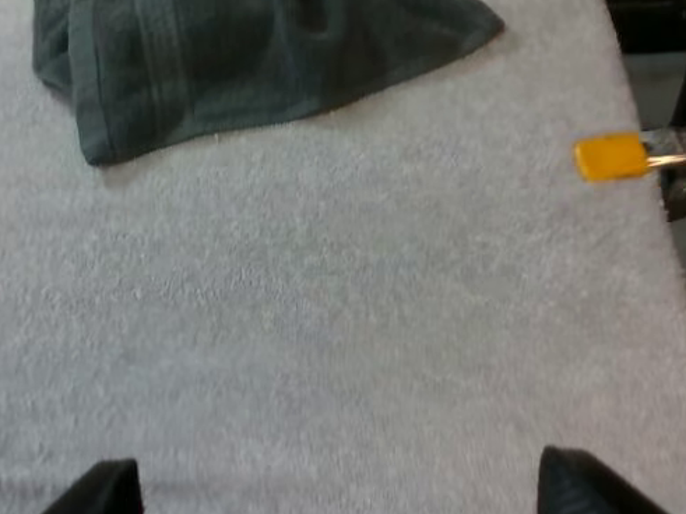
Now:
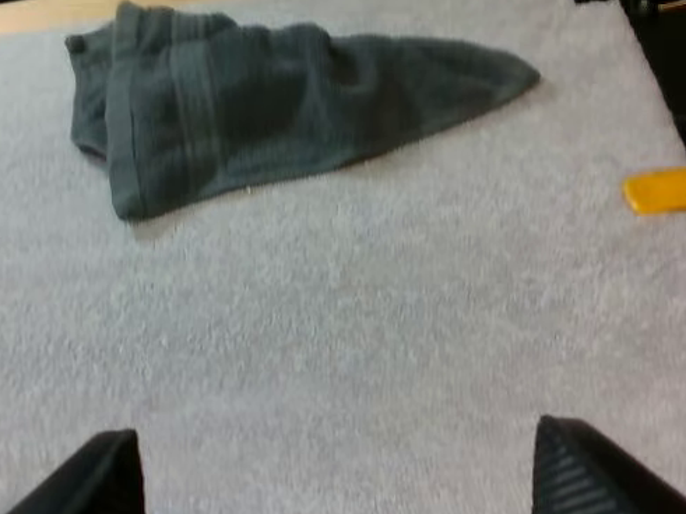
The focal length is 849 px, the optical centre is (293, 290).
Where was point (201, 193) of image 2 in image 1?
[169, 138]
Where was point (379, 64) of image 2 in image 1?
[346, 9]
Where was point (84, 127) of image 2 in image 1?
[46, 59]
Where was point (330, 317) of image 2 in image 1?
[297, 274]
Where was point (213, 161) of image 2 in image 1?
[180, 104]
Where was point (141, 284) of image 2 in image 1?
[114, 233]
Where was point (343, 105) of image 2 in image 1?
[310, 51]
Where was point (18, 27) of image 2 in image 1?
out of view
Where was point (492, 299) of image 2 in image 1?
[448, 261]
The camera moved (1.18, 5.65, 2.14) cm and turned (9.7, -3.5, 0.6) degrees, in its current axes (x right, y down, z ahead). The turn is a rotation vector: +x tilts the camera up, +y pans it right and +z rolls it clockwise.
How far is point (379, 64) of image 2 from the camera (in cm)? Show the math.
Match in image 1: (346, 9)
Lens distortion: small
With the camera's turn undone = (346, 9) rotated by (-9.7, 3.5, -0.6) degrees = (393, 160)
Disparity in y = 160 − 64 = 96 px
Pixels from centre = 160 − 290 = -130 px
Depth = (focal length × move down − pixels from centre × move ahead) / disparity = (849 × 5.65 − (-130) × 2.14) / 96 = (4796.85 − (-278.2)) / 96 = 5075.05 / 96 = 52.9 cm
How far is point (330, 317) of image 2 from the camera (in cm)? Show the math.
Match in image 1: (297, 274)
Lens distortion: small
With the camera's turn undone = (297, 274) rotated by (-9.7, 3.5, -0.6) degrees = (350, 419)
Disparity in y = 419 − 317 = 102 px
Pixels from centre = 419 − 290 = 129 px
Depth = (focal length × move down − pixels from centre × move ahead) / disparity = (849 × 5.65 − 129 × 2.14) / 102 = (4796.85 − 276.06) / 102 = 4520.79 / 102 = 44.3 cm
